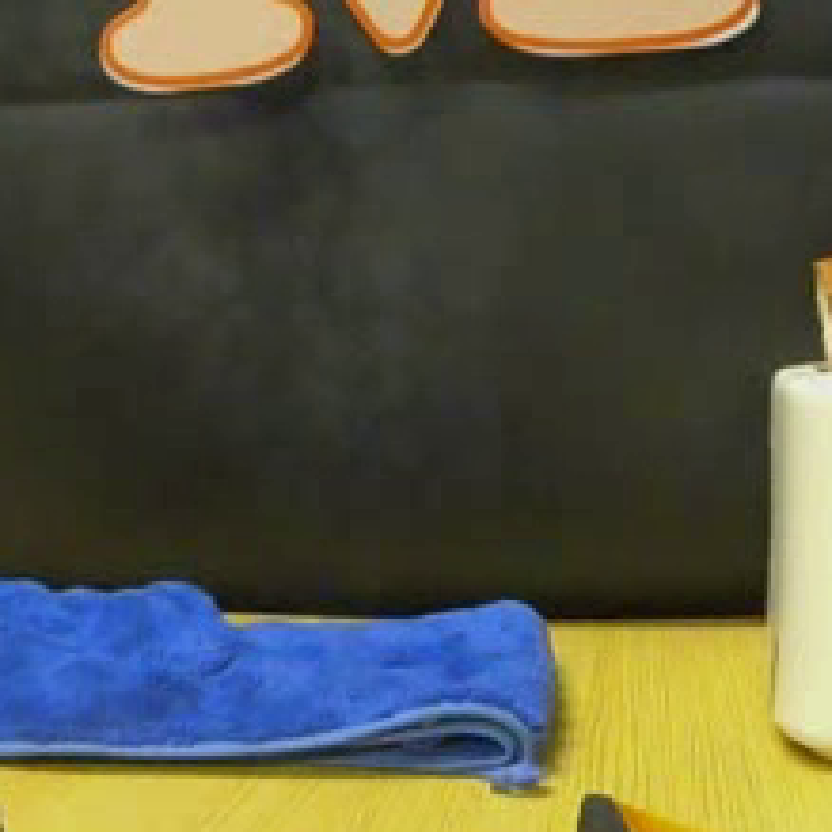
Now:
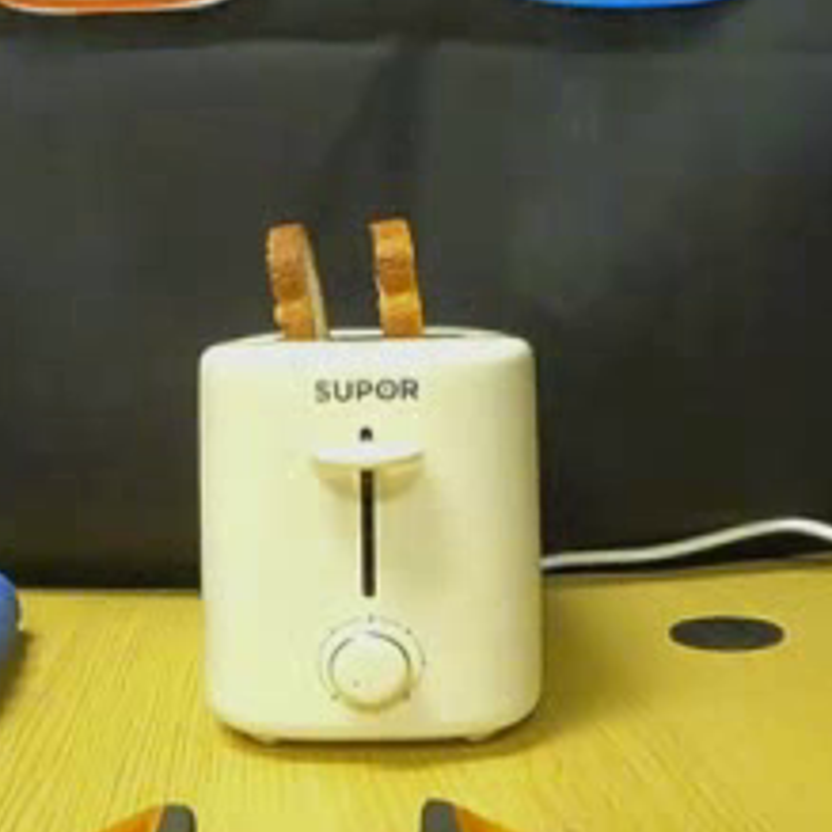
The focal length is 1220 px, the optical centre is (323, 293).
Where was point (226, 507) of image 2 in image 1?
[808, 532]
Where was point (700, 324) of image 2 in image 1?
out of view
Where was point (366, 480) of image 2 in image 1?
out of view
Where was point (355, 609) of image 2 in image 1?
out of view
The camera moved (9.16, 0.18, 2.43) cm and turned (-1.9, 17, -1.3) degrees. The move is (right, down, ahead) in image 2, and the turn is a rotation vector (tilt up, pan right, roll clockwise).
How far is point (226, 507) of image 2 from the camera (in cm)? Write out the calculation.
Match in image 1: (808, 532)
Lens distortion: too large to triangulate
Estimated depth ≈ 46.7 cm
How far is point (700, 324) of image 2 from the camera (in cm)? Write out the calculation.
Match in image 1: out of view, so can't triangulate
Estimated depth ≈ 67.6 cm
